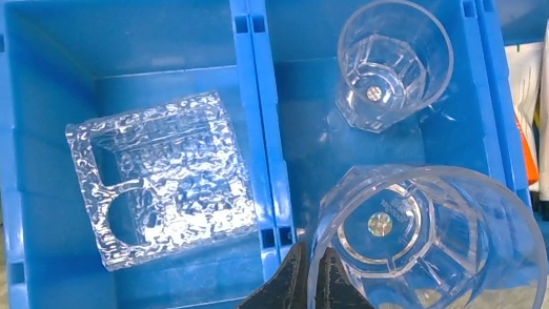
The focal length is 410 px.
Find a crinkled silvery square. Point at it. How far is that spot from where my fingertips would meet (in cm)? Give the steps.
Where the fingertips would meet: at (318, 255), depth ≈ 14.9 cm
Crinkled silvery square: at (164, 182), depth ≈ 27.0 cm
Ahead = object depth − fingertip depth = 27.0 − 14.9 = 12.1 cm
Right of the fingertips ≈ -10.6 cm
Down from the fingertips ≈ -3.4 cm
Distance = √(ahead² + right² + down²) = √(12.1² + (-10.6)² + (-3.4)²) = 16.4 cm
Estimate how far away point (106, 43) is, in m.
0.30
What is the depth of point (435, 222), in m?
0.20
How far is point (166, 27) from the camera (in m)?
0.29
